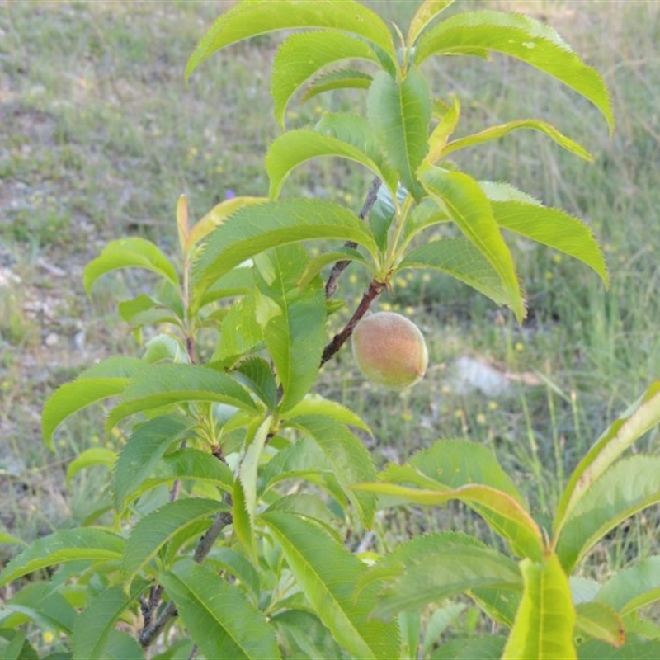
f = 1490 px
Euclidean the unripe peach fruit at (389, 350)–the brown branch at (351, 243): 6cm
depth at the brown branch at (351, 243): 77cm
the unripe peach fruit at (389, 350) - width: 4cm
